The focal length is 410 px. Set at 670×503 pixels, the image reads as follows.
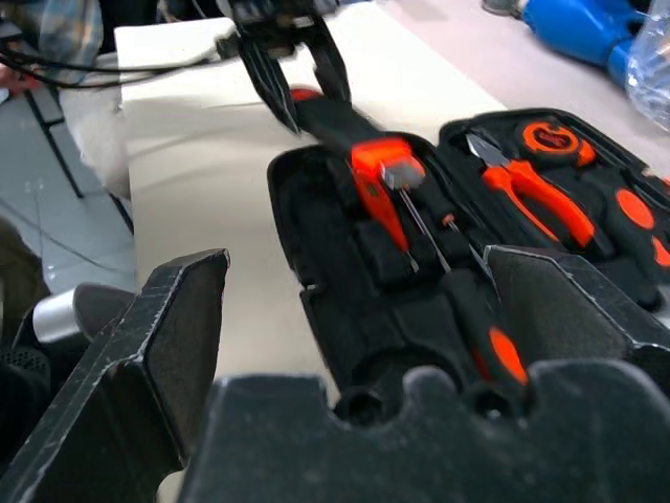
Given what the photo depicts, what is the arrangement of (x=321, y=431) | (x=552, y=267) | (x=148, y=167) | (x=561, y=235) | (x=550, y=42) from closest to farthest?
(x=321, y=431) < (x=552, y=267) < (x=561, y=235) < (x=148, y=167) < (x=550, y=42)

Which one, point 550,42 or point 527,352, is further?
point 550,42

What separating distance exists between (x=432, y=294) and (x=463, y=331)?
29mm

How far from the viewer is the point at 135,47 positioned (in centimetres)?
50.9

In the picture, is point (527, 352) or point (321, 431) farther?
point (527, 352)

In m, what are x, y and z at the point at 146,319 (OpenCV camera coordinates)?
(-0.028, 0.010, 0.062)

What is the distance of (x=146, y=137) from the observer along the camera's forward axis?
380mm

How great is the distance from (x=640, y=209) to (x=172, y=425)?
0.330 m

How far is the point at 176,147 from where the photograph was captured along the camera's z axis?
36.9 centimetres

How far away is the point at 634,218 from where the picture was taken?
278 mm

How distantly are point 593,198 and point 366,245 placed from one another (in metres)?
0.170

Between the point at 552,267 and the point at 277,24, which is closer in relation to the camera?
the point at 552,267

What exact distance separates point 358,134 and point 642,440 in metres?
0.282

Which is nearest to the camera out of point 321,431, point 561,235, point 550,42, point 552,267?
point 321,431

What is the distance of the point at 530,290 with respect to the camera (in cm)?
8.2

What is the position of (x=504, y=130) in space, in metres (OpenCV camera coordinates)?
(0.151, -0.104, 0.359)

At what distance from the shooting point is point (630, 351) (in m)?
0.057

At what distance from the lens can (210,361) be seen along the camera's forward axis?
3.21 inches

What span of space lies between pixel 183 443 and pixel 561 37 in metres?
0.577

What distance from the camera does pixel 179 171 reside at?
13.64 inches

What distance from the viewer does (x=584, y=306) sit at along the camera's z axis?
6.5 centimetres

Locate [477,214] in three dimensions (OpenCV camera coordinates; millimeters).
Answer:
(102, -25, 286)

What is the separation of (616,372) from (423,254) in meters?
0.220
